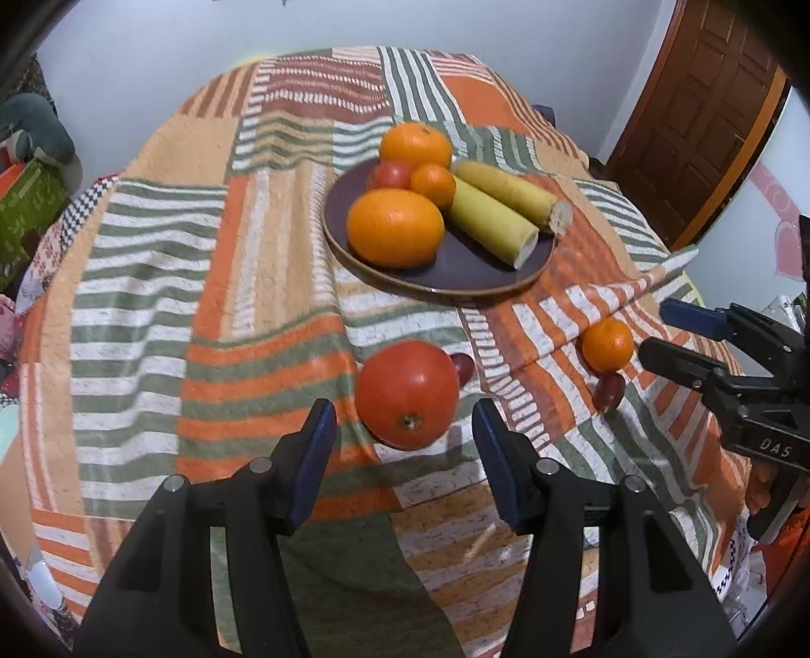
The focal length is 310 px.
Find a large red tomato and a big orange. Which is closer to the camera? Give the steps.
Large red tomato: at (406, 396), depth ~ 12.1 cm
Big orange: at (395, 229), depth ~ 17.7 cm
Compare the depths: 12.1 < 17.7
Closer to the camera: large red tomato
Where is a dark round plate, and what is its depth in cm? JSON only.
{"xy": [462, 268], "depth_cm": 21.8}
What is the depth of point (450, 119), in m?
0.35
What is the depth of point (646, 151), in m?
1.27
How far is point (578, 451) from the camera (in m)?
0.15
